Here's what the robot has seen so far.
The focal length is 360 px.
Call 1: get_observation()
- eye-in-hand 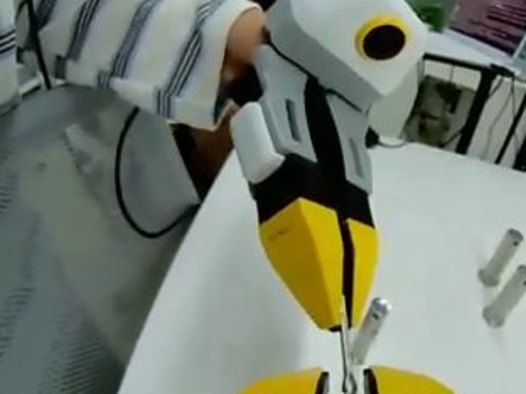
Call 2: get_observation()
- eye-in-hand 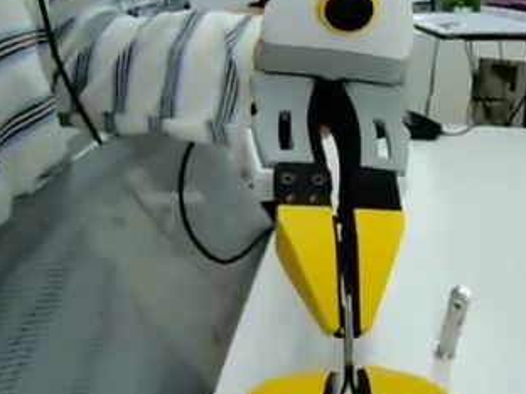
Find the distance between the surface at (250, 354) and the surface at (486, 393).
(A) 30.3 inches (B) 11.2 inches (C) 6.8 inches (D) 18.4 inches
(C)
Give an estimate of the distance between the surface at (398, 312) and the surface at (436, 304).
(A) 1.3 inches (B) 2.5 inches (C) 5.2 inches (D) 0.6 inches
(A)
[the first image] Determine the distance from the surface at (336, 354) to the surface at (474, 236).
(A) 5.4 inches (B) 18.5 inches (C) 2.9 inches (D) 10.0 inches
(D)
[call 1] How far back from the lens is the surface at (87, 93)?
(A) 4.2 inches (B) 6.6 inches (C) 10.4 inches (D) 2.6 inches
(C)
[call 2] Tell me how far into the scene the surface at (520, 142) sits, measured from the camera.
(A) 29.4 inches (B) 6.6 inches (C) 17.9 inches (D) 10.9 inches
(C)
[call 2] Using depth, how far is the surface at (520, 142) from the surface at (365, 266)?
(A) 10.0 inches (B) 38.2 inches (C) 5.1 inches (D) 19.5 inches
(D)
